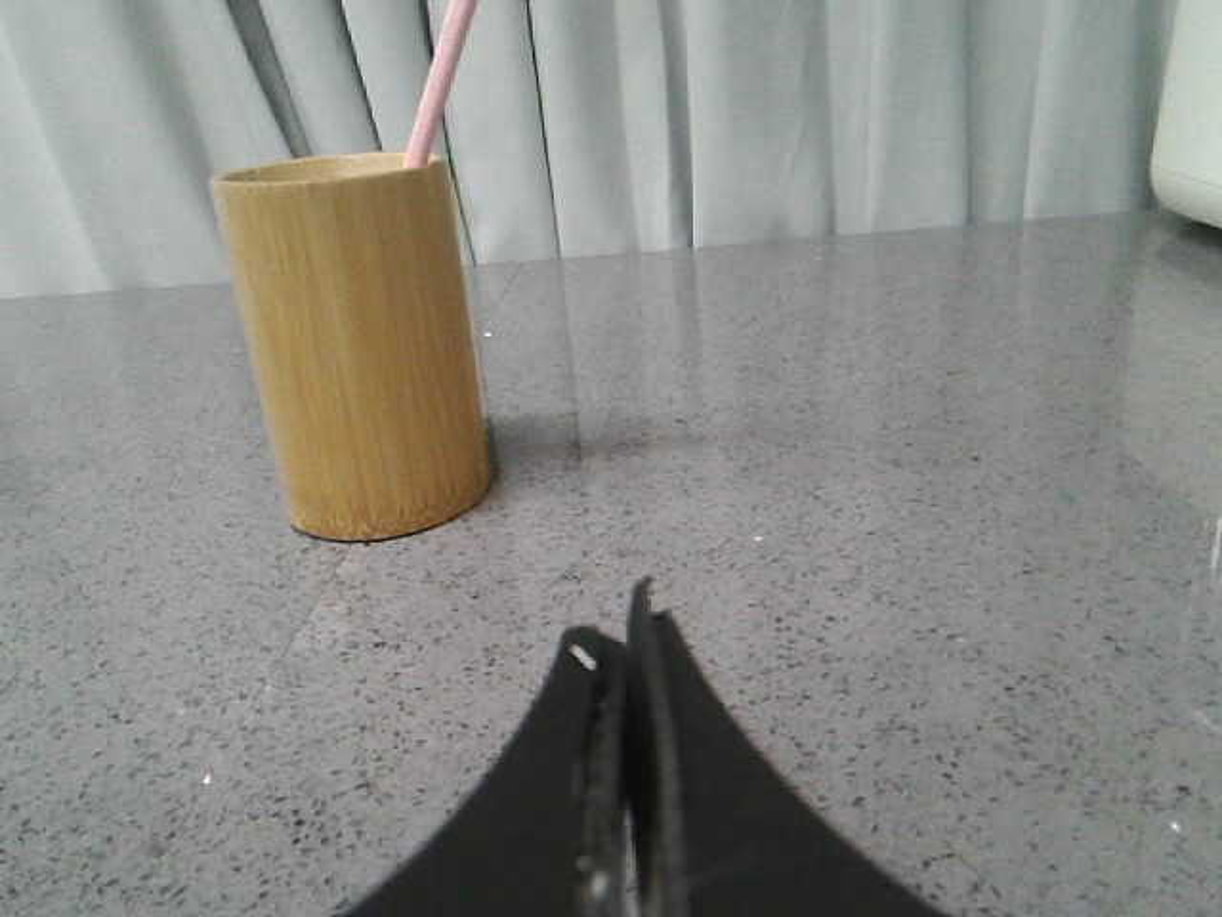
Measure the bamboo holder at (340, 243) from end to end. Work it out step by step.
Real size ≈ 14.9 cm
Edges: (326, 159), (382, 537)
Size in pixels = √((382 − 326)² + (537 − 159)²) = 382 px
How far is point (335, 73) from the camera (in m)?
0.714
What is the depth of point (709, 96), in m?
0.700
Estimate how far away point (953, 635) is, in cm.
26.6
